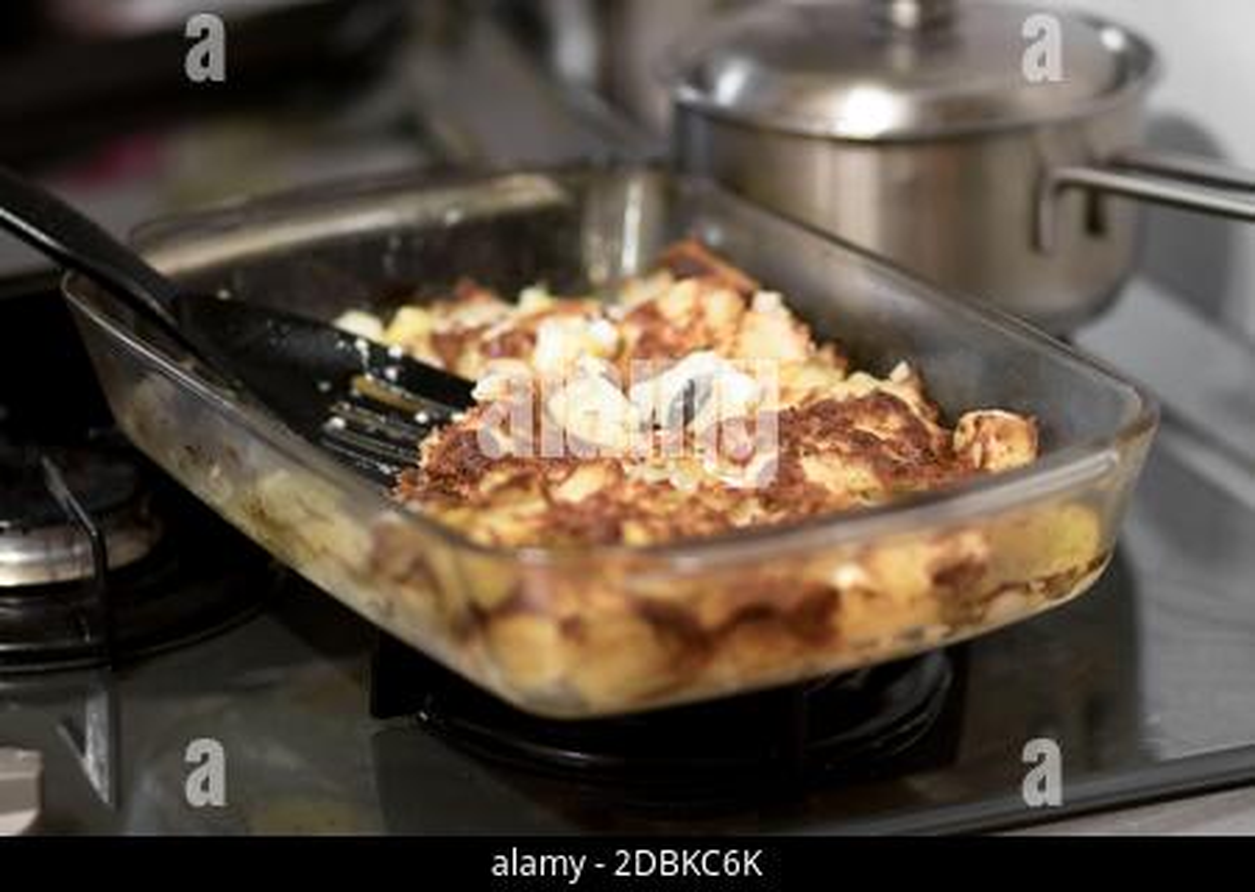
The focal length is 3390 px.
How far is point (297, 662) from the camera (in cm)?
124.7
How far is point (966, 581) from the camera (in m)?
1.11
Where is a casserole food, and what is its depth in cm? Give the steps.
Location: (612, 586)
Edges: (93, 352), (1114, 536)
Apparent size = sqrt((1114 - 93)^2 + (536 - 352)^2) = 1037 px
Real size ≈ 34.7 cm
Depth = focal length * real size / apparent size = 3390 * 34.7 / 1037 = 113.4 cm
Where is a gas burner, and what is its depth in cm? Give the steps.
Location: (684, 734)
Edges: (372, 706), (930, 728)
Apparent size = sqrt((930 - 372)^2 + (728 - 706)^2) = 558 px
Real size ≈ 19.4 cm
Depth = focal length * real size / apparent size = 3390 * 19.4 / 558 = 117.9 cm
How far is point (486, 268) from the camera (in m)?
1.44
